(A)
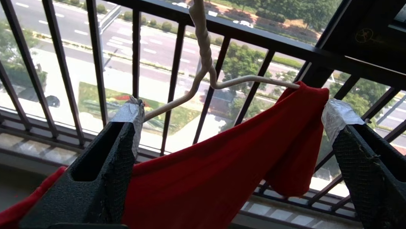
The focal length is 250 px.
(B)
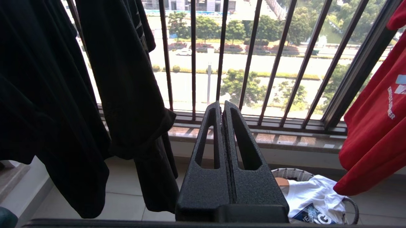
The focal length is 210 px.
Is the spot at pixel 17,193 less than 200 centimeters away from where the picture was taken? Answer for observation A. yes
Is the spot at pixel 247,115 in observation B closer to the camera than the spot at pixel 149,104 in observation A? no
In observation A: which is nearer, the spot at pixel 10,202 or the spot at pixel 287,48 the spot at pixel 287,48
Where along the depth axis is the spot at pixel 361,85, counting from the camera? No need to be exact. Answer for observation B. 98 centimeters
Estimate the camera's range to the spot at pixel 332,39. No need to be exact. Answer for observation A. 62 centimeters
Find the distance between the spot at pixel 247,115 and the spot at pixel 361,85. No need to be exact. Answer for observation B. 57 centimeters
